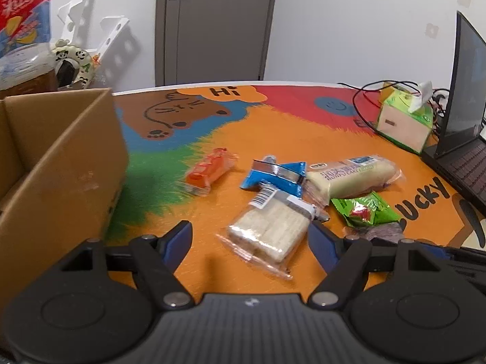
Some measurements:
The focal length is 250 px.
Width across the red-orange snack packet, please. No need to be exact.
1 inch
Need depth of the red-orange snack packet from the camera. No need to be exact.
9 inches
What is the distance between the cardboard box located at [407, 129] and the red-orange snack packet located at [199, 178], measured point to point? No need to be exact.
13 inches
How far does the red-orange snack packet extend at its longest? No need to be exact.
2 inches
